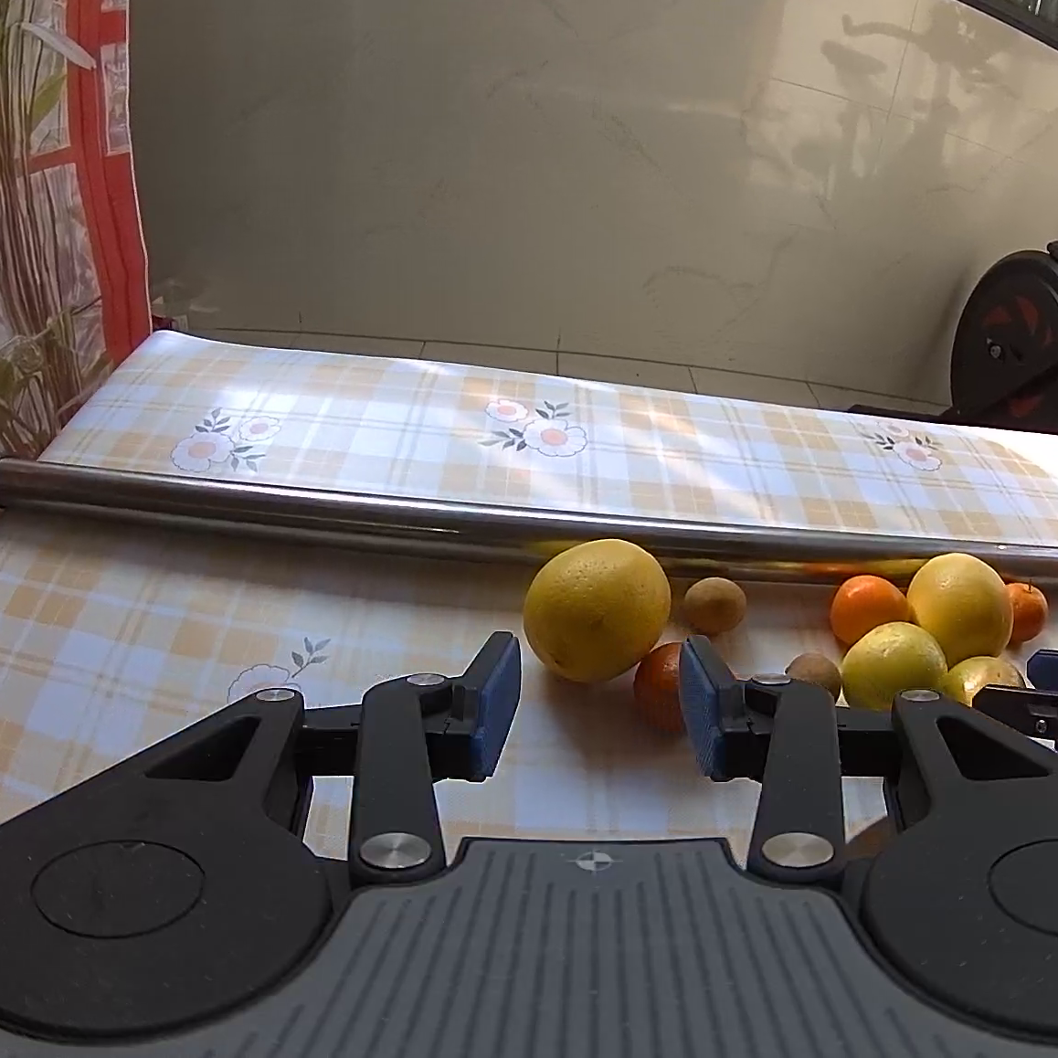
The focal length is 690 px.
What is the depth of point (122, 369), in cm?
41.6
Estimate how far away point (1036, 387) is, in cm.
110.8
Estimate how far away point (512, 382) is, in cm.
46.2
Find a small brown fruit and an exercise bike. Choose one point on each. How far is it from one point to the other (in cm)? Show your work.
Small brown fruit: at (712, 602), depth ≈ 30.1 cm
Exercise bike: at (1047, 338), depth ≈ 108.4 cm
Difference in the image plane ≈ 88.3 cm
Depth difference = 108.4 - 30.1 = 78.3 cm
Distance = √(difference in the image plane² + depth difference²) = √(88.3² + 78.3²) = 118.0 cm
